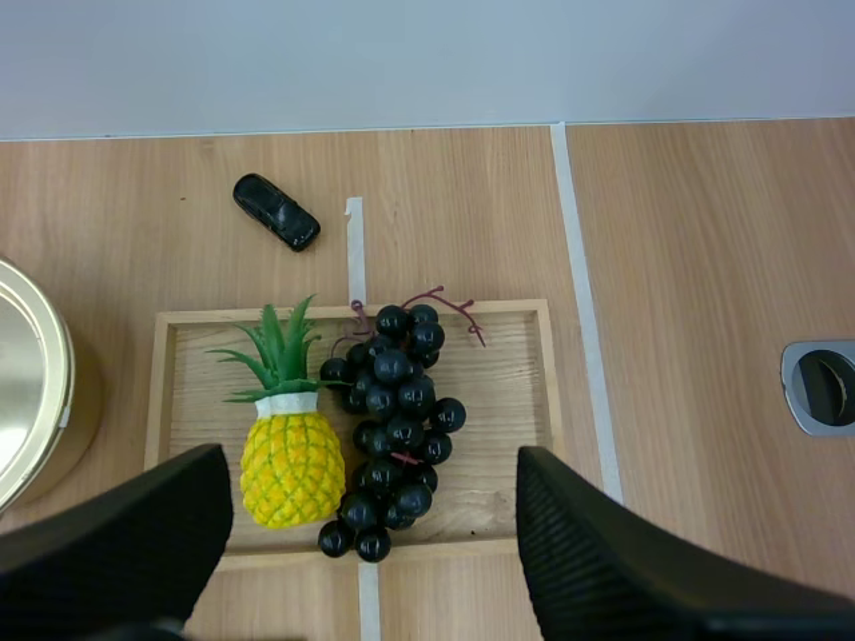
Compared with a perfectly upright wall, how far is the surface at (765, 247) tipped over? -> 90°.
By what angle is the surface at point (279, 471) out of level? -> 5°.
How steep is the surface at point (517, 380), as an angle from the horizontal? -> 0°.
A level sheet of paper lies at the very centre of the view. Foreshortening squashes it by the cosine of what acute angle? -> 15°.
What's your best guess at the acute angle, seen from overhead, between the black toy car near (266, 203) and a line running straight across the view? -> 37°.
